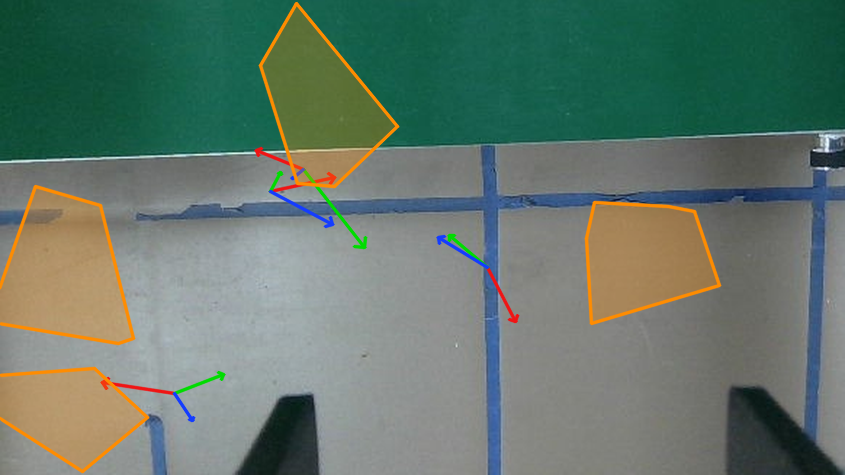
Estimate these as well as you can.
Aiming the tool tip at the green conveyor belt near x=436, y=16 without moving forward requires 3.1 centimetres left and 11.6 centimetres up.
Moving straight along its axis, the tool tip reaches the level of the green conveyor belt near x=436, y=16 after 25.5 centimetres.
